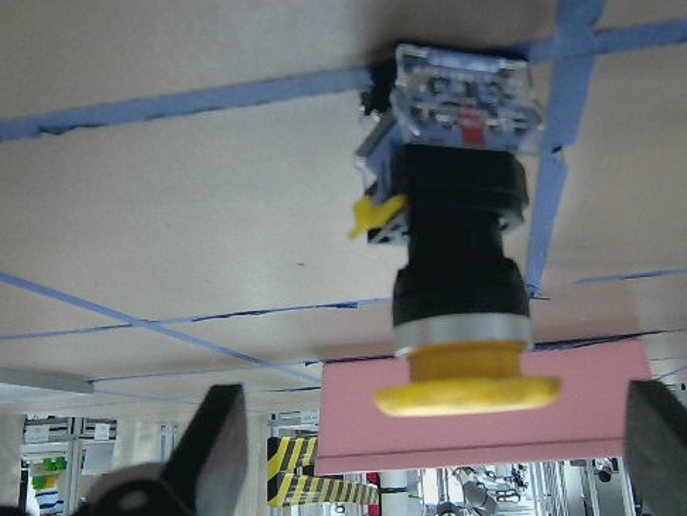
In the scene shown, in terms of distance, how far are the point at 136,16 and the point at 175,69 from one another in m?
0.019

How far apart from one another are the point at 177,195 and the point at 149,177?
0.016 m

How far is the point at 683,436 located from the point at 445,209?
2.41 inches

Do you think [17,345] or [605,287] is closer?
[605,287]

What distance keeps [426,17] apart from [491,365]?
0.233 feet

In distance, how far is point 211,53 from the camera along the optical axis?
0.143 m

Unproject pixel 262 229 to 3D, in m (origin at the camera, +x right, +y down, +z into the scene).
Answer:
(-0.031, -0.011, 0.259)

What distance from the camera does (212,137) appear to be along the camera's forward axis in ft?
0.597

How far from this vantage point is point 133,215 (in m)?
0.238

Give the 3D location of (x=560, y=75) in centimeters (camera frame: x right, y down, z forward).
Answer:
(5.3, -4.4, 15.6)

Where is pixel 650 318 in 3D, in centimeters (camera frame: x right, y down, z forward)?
(23.5, 4.7, 49.4)

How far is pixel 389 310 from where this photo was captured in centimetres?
41.7

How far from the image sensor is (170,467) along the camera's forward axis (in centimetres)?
11.4

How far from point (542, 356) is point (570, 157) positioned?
0.426 metres

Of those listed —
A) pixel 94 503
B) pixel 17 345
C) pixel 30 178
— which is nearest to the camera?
pixel 94 503

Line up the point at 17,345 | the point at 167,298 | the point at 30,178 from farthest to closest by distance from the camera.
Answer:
the point at 17,345 → the point at 167,298 → the point at 30,178

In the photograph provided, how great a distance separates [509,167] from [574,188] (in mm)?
101

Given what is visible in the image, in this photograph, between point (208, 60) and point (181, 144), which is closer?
point (208, 60)

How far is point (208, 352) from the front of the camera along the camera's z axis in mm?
548

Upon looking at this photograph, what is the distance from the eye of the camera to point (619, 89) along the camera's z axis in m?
0.163

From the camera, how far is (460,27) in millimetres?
136

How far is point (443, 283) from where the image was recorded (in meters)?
0.131

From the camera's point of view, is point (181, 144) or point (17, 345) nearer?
point (181, 144)
